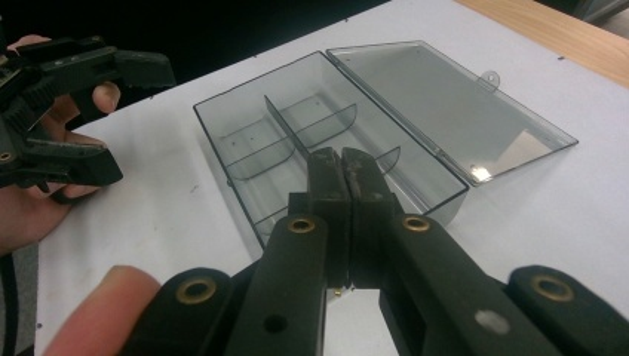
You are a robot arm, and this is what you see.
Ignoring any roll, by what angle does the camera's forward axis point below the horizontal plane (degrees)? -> 53
